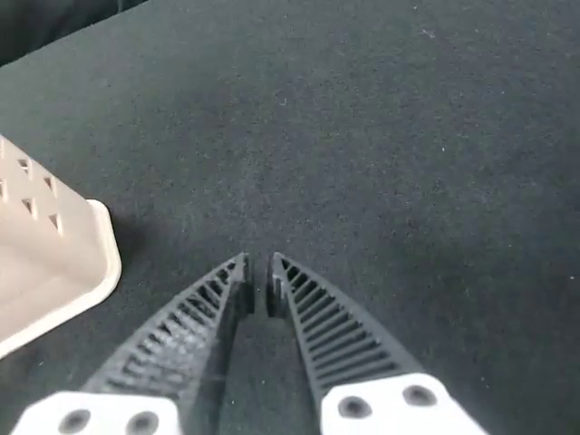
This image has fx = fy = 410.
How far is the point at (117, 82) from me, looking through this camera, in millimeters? 295 mm
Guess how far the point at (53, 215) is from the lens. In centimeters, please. 19.1 cm
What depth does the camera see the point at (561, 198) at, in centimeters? 17.8 cm
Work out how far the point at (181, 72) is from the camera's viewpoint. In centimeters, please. 28.2 cm
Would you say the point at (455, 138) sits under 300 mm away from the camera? yes
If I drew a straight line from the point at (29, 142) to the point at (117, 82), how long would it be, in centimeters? 7.4 cm
